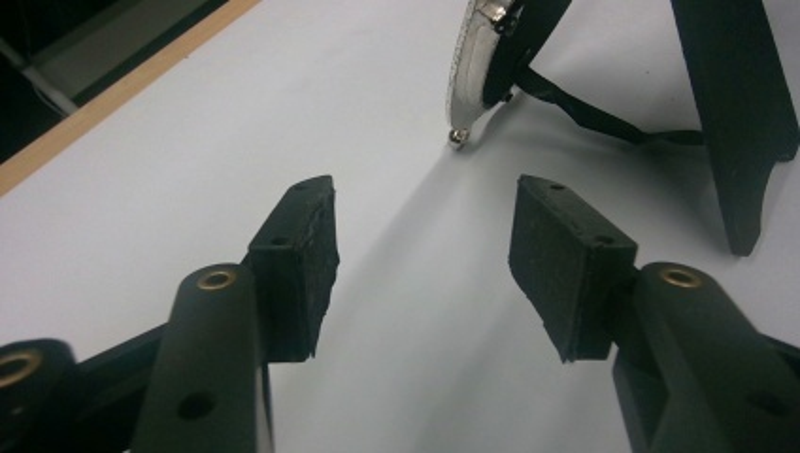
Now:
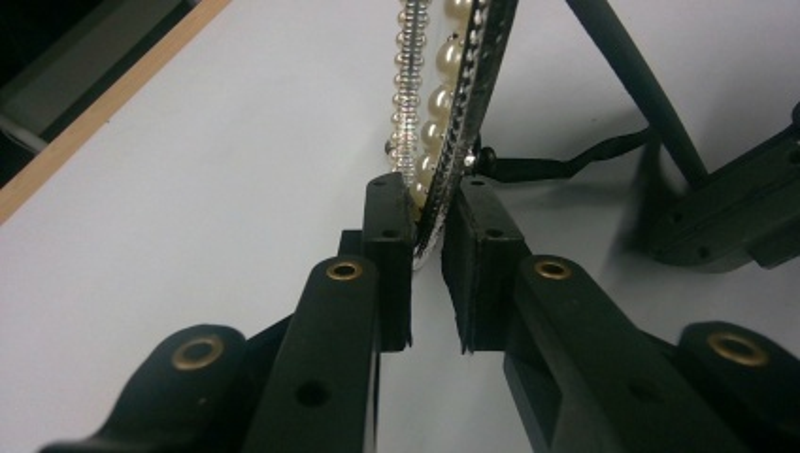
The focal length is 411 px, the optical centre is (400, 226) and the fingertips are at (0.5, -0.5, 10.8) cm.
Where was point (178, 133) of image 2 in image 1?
[256, 70]
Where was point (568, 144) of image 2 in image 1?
[647, 115]
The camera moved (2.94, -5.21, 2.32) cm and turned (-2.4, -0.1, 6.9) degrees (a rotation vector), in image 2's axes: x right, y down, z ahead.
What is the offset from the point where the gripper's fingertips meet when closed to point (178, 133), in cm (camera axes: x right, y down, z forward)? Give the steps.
In image 1: (256, 70)
Lens distortion: small
Without the rotation = (256, 70) rotated by (2.4, 0.1, -6.9) degrees = (235, 69)
Shift in y = 69 - 133 = -64 px
Pixels from centre = 69 - 226 = -157 px
Depth = (focal length · move down - pixels from centre · move ahead) / shift = (411 · (-5.21) - (-157) · 2.32) / (-64) = (-2141.31 - (-364.24)) / (-64) = -1777.07 / (-64) = 27.8 cm
Right of the camera = (x - centre x) · depth / focal length = (178 - 400) · 27.8 / 411 = -15.0 cm
Down from the camera = (y - centre y) · depth / focal length = (133 - 226) · 27.8 / 411 = -6.3 cm
From the fingertips = (right, down, depth) - fingertips = (-15.0, -6.3, 27.8) - (0.5, -0.5, 10.8) = (-15.5, -5.8, 17.0) cm
Between the fingers? no
